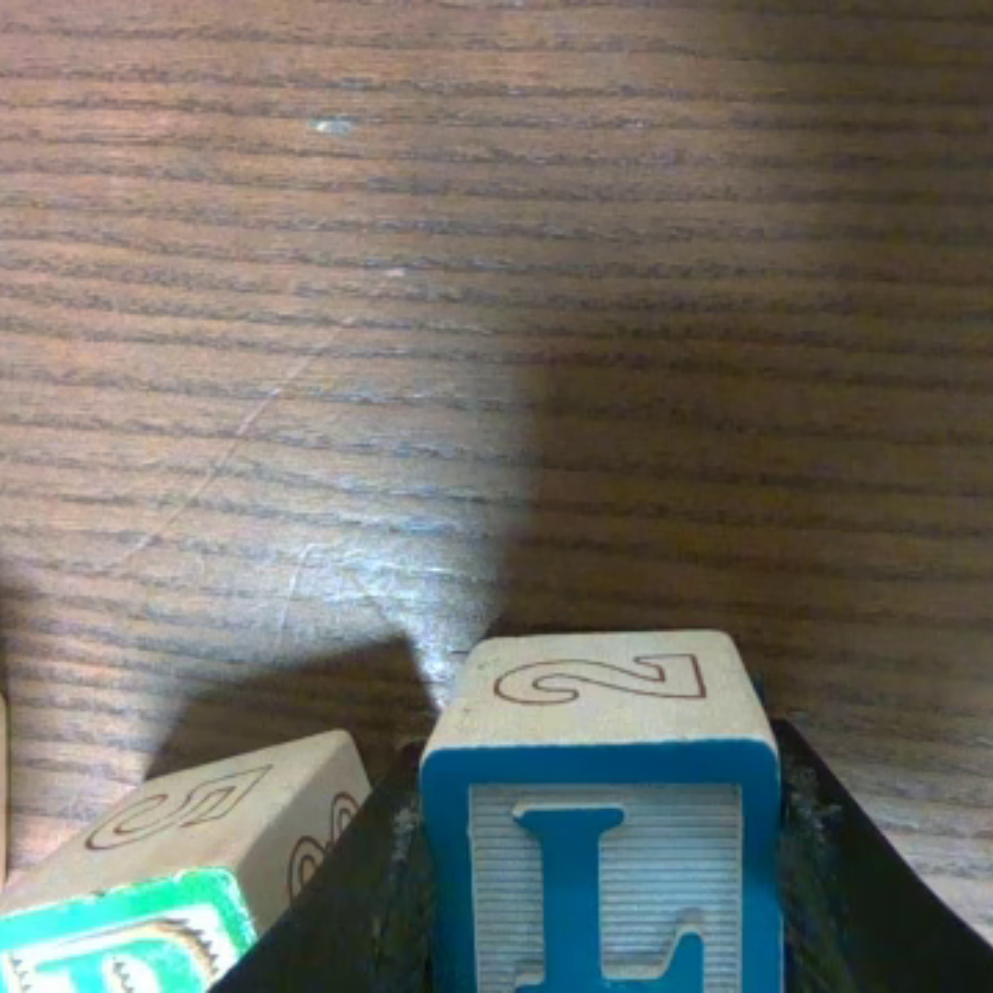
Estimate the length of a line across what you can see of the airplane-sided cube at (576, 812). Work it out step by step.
Actual size ~ 3.0 cm
Opposite edges: (426, 812), (779, 812)
Size in the image = 779 - 426 = 353 px
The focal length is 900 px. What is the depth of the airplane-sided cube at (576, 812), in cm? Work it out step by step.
Depth = focal length * actual size / size in the image = 900 * 3.0 / 353 = 7.6 cm
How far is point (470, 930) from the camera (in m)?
0.08
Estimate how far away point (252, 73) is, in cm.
9.9
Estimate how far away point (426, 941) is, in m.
0.08
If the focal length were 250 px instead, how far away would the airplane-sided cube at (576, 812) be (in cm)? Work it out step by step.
Depth = focal length * actual size / size in the image = 250 * 3.0 / 353 = 2.1 cm
